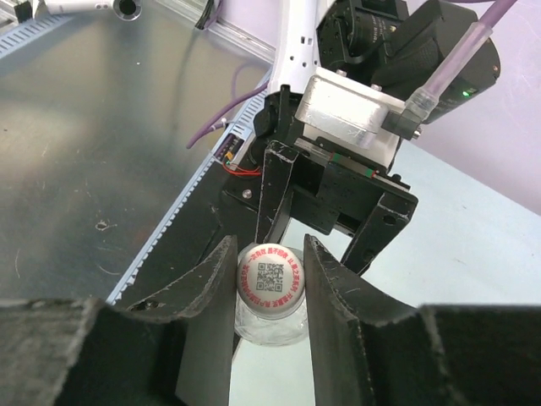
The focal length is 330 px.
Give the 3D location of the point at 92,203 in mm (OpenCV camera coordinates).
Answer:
(-235, -2, 424)

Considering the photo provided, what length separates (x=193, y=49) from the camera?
25.67 inches

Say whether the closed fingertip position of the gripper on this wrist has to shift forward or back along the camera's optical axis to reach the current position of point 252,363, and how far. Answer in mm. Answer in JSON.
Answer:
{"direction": "back", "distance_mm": 92}

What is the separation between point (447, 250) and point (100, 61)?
2.273ft

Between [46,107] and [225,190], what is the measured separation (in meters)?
0.28

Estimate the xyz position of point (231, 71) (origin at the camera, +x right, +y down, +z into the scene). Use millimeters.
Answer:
(-86, -265, 656)

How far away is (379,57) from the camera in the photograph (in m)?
0.26

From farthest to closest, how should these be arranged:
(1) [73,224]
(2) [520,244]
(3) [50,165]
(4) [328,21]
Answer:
(2) [520,244]
(3) [50,165]
(1) [73,224]
(4) [328,21]

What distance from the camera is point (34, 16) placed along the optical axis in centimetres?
54.8

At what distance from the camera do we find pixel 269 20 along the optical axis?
2.268ft

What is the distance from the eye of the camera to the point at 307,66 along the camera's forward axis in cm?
43.0

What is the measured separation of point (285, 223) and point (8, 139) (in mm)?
404

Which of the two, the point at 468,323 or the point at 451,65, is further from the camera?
the point at 451,65

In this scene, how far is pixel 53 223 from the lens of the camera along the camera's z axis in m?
0.40

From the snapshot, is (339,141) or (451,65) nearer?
(451,65)

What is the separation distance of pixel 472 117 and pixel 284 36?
19.28 inches

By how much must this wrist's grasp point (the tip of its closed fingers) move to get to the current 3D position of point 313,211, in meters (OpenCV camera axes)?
(0.032, -0.011, 0.116)

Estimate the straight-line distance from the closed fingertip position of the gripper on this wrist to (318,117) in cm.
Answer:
6.8

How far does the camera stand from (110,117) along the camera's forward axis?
50.3 cm

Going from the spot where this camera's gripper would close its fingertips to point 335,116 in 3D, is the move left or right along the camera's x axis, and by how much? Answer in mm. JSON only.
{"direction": "right", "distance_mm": 31}

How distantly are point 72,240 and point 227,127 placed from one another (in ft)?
0.98

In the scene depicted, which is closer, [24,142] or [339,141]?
[339,141]

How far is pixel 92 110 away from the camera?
498 millimetres

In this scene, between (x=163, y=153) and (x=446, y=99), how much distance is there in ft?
1.31

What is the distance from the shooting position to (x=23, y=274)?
1.177 ft

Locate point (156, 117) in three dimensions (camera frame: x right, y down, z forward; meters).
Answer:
(-0.189, -0.140, 0.532)

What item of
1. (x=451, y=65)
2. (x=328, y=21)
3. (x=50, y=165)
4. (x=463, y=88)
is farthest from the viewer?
(x=50, y=165)
